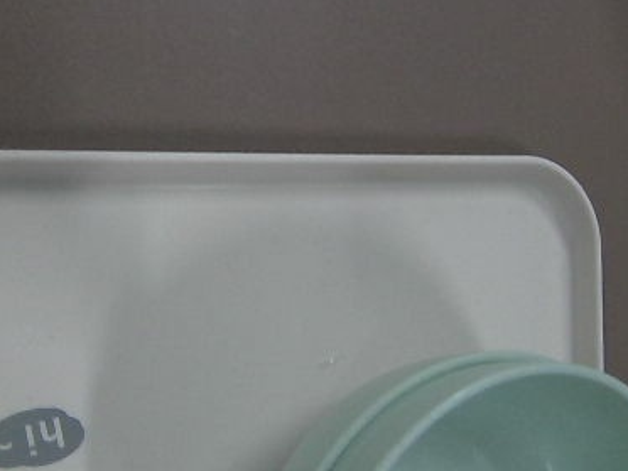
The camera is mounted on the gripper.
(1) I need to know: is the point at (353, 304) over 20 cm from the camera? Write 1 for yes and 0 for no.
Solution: 1
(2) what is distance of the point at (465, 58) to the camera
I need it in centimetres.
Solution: Roughly 28.5 cm.
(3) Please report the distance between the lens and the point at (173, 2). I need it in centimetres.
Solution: Roughly 24.0 cm.
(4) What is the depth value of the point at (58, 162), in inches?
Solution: Roughly 8.6 in.
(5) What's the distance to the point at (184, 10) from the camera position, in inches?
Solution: Roughly 9.5 in.
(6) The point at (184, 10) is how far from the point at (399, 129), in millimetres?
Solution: Roughly 83 mm.
